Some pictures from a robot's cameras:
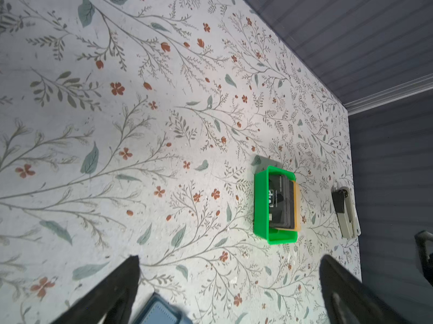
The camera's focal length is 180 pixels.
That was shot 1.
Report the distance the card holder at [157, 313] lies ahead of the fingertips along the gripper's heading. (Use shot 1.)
5.7 cm in the pointing direction.

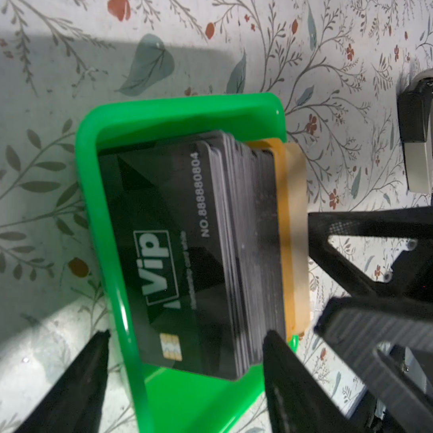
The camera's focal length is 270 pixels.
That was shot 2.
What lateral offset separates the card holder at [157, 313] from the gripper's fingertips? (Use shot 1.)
It's 8.3 cm to the left.

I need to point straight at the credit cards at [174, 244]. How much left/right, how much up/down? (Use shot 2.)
You'd go 0.2 cm to the left and 2.9 cm up.

